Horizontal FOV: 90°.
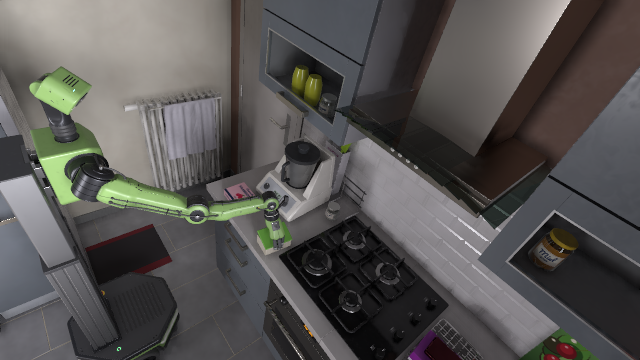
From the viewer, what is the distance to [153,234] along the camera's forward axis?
8.183ft

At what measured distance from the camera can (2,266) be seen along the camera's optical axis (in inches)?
63.82

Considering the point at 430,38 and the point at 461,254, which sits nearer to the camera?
the point at 430,38

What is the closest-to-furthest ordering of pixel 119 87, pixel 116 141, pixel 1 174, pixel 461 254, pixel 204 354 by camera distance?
pixel 1 174, pixel 461 254, pixel 204 354, pixel 119 87, pixel 116 141

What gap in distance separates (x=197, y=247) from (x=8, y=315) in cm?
110.2

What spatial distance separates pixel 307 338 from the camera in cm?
137.8

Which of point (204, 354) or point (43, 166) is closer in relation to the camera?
point (43, 166)

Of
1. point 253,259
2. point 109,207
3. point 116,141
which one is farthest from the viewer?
point 109,207

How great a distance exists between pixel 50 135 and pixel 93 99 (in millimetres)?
1139

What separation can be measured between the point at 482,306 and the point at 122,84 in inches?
94.37

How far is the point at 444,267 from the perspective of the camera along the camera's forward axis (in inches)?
58.25

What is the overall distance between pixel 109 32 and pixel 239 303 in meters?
1.870

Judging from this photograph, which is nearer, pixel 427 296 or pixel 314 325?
pixel 314 325

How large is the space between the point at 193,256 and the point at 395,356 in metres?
1.730

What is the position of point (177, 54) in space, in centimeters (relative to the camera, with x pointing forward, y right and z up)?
(217.2, -96.8, 85.2)

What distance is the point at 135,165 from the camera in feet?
8.098

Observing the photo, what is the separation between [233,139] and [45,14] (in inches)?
57.74

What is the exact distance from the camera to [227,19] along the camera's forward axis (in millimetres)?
2244

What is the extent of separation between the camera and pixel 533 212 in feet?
2.516

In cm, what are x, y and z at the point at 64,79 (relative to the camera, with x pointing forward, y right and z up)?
(94.0, -75.1, 29.6)

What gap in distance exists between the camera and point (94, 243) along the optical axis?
2.354m

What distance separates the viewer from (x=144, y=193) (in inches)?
43.35

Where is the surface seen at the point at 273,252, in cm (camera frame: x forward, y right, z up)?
(148.9, -21.7, -33.8)
